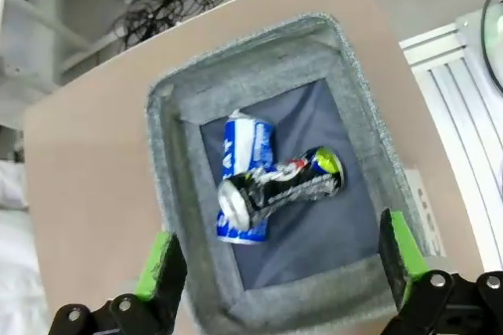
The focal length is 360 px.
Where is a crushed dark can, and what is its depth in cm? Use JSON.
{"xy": [251, 195], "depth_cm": 31.6}
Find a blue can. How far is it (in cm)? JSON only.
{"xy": [248, 137], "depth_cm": 35.6}
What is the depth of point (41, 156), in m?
0.496
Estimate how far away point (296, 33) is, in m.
0.361
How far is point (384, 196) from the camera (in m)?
0.349
